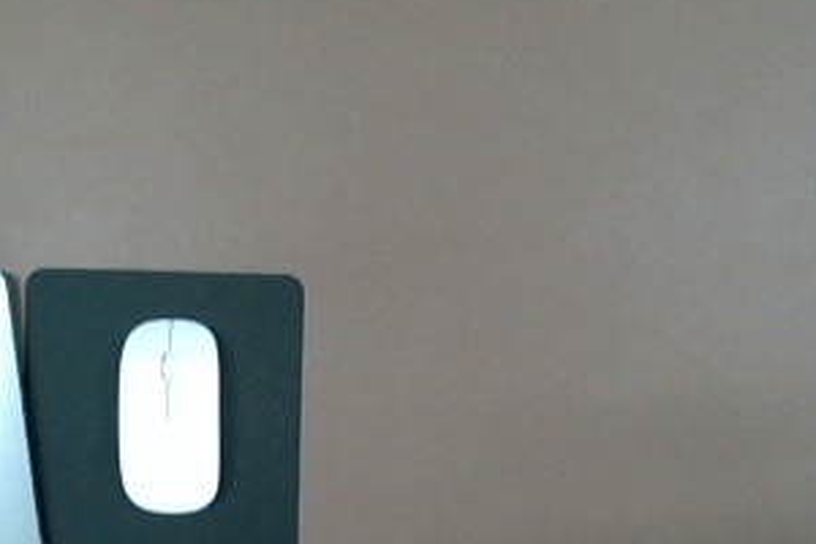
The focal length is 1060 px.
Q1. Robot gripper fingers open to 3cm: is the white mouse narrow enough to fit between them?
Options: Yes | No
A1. No

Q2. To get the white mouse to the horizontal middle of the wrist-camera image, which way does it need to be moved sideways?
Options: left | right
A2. right

